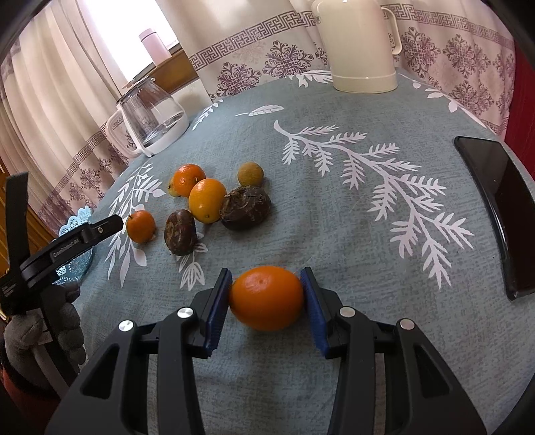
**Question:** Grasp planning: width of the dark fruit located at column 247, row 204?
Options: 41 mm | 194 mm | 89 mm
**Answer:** 41 mm

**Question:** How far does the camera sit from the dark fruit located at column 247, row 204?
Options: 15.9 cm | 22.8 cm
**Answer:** 15.9 cm

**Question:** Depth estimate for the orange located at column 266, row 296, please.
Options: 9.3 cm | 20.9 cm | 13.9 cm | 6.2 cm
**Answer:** 9.3 cm

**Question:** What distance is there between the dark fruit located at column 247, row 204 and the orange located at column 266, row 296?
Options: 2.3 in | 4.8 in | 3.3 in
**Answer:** 3.3 in

